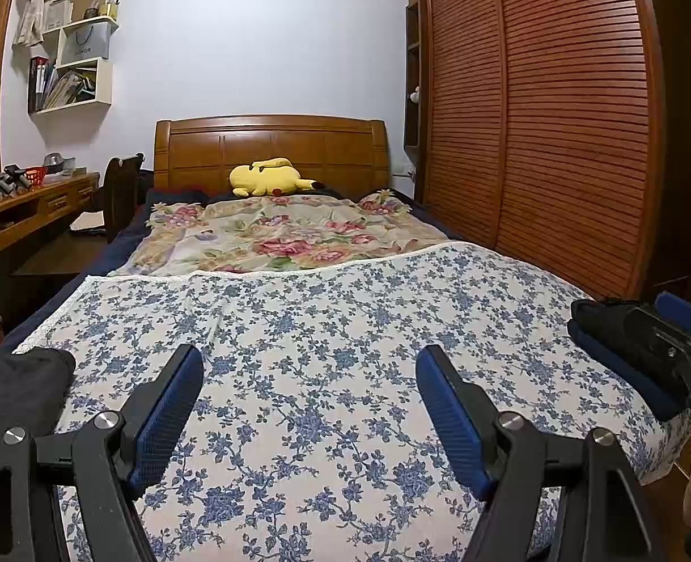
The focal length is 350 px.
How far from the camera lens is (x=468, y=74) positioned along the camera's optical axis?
1302 mm

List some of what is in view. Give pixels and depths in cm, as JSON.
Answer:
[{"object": "blue-flowered cover", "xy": [318, 335], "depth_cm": 68.6}, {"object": "floral quilt", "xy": [284, 233], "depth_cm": 135.0}, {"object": "yellow plush toy", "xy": [267, 179], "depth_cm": 174.6}, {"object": "louvred wardrobe", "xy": [545, 108], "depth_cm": 92.4}, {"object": "wooden headboard", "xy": [272, 148], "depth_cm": 188.5}]

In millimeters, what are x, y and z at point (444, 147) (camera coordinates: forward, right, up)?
(1599, 499, 644)

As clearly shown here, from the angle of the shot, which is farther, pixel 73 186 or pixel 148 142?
pixel 148 142

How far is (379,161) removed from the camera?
6.797 feet

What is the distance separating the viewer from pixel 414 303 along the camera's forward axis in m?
0.820

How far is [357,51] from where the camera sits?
6.136 ft

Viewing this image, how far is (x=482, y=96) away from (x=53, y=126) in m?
2.399

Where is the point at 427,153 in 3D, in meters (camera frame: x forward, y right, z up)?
(1.768, 0.451, 0.674)

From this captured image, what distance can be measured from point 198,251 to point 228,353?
0.627 meters

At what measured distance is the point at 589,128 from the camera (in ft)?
2.512

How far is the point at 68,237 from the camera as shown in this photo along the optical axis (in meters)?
1.294

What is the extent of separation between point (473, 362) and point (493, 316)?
7.58 inches

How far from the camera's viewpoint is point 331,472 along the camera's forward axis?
36.5 cm

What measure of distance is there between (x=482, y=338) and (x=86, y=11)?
2491 mm

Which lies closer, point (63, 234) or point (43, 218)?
point (43, 218)

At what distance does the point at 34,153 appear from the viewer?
1.387 m

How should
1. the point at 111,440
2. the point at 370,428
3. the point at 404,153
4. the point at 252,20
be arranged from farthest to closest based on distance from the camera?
1. the point at 404,153
2. the point at 252,20
3. the point at 370,428
4. the point at 111,440
